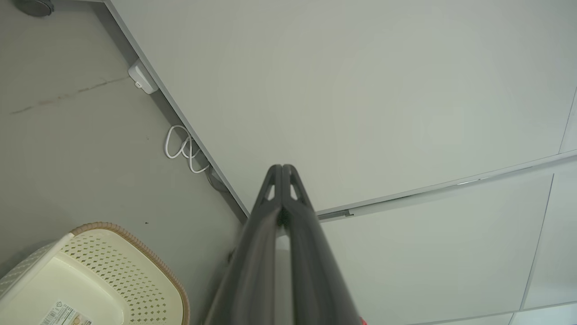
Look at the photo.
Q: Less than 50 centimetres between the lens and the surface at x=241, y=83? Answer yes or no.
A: no
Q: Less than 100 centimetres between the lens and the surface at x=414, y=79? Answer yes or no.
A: yes
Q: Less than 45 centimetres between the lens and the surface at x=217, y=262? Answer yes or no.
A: no
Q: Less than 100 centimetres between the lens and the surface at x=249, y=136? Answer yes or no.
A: yes
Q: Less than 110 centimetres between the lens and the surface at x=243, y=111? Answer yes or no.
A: yes
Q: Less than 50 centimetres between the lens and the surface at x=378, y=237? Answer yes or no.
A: no
